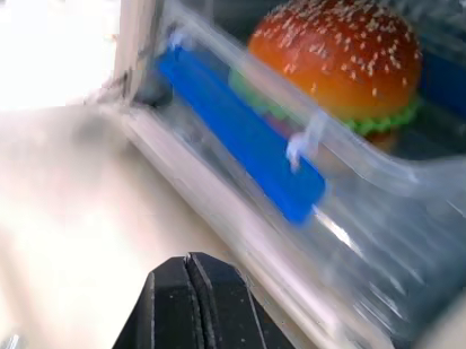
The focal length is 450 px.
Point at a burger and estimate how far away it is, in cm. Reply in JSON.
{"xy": [335, 52], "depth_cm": 22.4}
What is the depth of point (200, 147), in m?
0.265
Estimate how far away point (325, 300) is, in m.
0.179
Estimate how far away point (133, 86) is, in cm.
28.8
